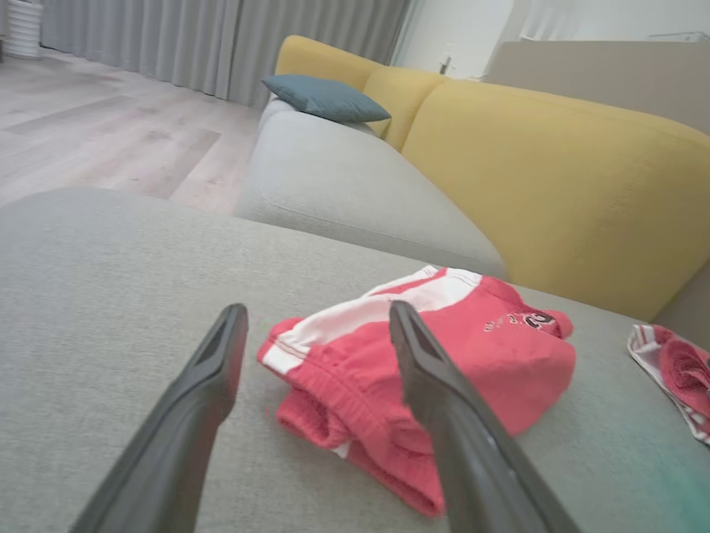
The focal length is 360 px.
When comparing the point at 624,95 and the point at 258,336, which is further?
the point at 624,95

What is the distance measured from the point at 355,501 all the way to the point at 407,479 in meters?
0.030

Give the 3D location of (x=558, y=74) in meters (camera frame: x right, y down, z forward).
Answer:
(0.709, -0.672, 1.344)

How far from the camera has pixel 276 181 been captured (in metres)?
0.695

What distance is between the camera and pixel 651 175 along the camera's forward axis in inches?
25.61

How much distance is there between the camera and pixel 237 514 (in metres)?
0.163

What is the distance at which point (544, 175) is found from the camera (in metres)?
0.817

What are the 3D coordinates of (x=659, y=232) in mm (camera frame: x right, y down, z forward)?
(545, -60, 691)

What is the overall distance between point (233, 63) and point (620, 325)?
12.202ft

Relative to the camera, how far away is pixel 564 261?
0.734 meters

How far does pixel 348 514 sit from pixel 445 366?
0.491 ft

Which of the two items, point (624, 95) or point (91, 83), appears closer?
point (624, 95)

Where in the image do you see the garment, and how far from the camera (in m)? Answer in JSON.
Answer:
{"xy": [493, 354], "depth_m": 0.248}

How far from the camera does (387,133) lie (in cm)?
187.4

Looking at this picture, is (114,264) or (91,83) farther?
(91,83)

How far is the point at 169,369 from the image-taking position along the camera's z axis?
0.696 feet

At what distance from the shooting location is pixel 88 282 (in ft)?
0.826

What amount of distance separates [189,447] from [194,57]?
12.984 ft
